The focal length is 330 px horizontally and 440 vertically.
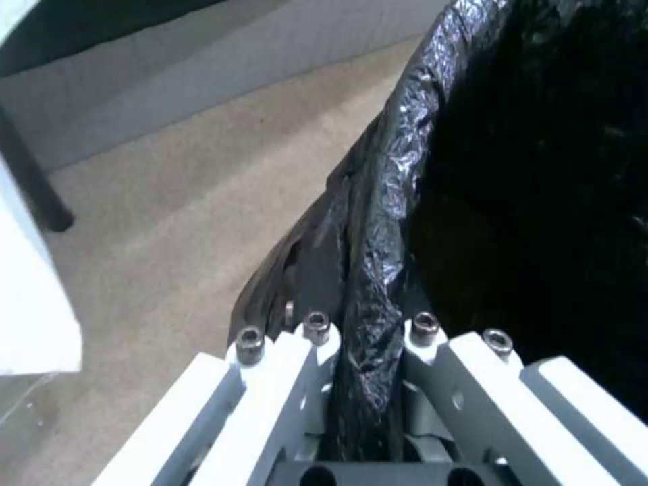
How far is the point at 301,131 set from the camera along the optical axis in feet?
1.944

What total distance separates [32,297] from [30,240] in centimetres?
3.6

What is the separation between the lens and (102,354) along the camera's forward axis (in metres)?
0.389

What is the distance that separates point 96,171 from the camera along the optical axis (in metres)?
0.474

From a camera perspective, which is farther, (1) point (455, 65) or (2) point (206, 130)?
(2) point (206, 130)

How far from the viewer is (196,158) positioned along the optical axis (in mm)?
521

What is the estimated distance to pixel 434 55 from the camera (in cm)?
12.2

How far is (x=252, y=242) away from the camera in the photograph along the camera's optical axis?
1.605 ft

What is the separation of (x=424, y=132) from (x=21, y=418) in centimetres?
46.7

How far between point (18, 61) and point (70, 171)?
21.2 centimetres

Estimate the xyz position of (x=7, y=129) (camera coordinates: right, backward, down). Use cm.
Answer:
(-33.4, -34.2, -9.1)

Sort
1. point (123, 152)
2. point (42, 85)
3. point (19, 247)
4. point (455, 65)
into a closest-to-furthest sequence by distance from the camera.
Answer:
point (455, 65) → point (19, 247) → point (42, 85) → point (123, 152)

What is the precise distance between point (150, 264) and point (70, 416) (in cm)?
15.5

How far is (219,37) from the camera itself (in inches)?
18.78

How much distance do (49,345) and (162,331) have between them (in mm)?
129

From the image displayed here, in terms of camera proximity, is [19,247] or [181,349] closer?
[19,247]

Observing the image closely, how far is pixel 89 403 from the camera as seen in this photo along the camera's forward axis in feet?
1.209

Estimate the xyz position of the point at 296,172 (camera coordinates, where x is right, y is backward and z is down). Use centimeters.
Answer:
(-4.9, -55.7, -9.2)

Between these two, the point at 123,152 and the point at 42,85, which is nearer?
the point at 42,85

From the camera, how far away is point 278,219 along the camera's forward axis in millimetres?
514

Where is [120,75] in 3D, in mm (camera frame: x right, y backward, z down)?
(-270, -428, -167)

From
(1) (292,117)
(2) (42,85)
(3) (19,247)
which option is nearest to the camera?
(3) (19,247)

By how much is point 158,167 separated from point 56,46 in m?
0.215
